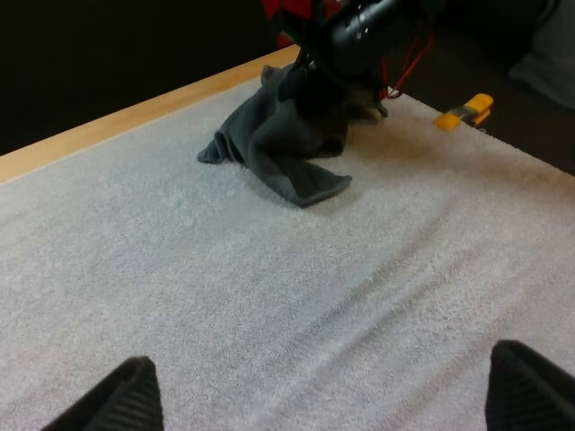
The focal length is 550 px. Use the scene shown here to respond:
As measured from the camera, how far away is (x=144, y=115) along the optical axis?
614 millimetres

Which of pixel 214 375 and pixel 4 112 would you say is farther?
pixel 4 112

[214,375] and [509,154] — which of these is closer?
[214,375]

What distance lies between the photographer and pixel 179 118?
61.6 cm

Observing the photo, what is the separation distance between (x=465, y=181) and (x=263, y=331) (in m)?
0.272

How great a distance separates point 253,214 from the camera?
506 mm

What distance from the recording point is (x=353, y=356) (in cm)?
40.0

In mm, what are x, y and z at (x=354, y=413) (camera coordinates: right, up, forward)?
(37, -126, 367)

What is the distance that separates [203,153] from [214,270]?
15.4 centimetres

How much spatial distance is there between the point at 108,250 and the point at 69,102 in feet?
1.328

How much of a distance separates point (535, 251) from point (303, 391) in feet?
0.802

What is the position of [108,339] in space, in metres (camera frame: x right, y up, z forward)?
(-0.140, -0.084, 0.406)

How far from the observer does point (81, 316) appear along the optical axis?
1.370 feet

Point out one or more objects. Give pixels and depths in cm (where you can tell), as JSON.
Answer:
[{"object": "yellow clip", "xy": [468, 109]}, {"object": "towel", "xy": [278, 153], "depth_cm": 54.8}]

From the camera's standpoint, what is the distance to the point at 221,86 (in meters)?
0.679

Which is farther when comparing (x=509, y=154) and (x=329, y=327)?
(x=509, y=154)

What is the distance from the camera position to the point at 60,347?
1.306ft

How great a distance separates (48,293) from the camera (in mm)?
430
